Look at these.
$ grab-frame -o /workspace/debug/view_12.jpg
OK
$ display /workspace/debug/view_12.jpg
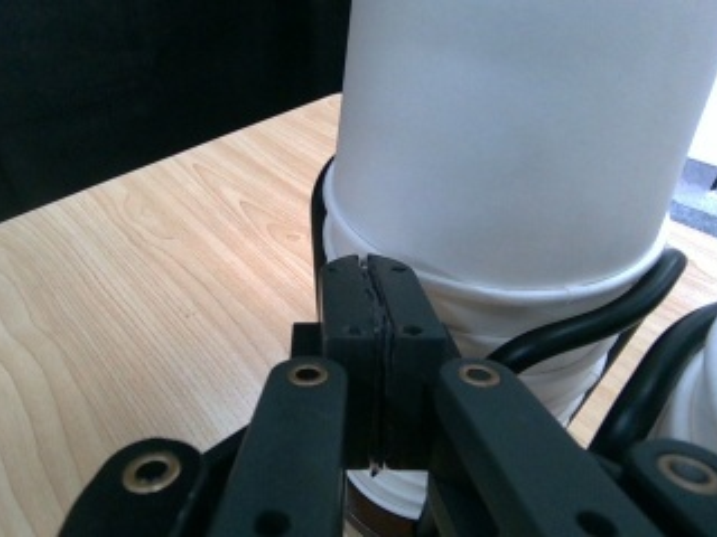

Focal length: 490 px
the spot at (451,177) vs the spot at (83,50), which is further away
The spot at (83,50).
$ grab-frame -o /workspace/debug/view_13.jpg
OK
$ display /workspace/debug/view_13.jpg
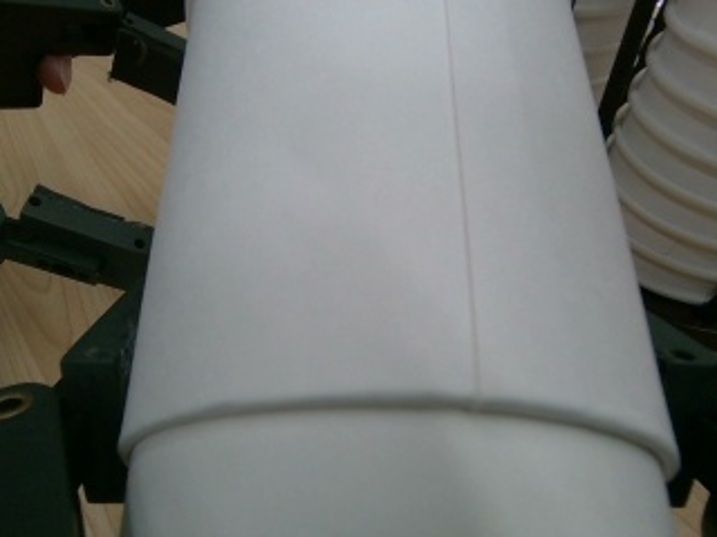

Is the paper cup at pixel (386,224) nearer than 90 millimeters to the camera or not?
Yes.
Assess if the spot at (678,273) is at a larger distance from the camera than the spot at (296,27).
Yes.
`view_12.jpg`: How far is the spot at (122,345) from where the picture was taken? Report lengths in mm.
258 millimeters.
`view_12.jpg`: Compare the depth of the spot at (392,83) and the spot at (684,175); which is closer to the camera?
The spot at (392,83).
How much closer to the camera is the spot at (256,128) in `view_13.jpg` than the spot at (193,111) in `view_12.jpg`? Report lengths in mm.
1098 millimeters.
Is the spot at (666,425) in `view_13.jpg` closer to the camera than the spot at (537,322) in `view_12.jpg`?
Yes.
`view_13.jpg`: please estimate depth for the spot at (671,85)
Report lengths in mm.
161 millimeters.
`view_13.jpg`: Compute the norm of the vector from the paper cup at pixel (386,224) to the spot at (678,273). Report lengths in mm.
169 millimeters.
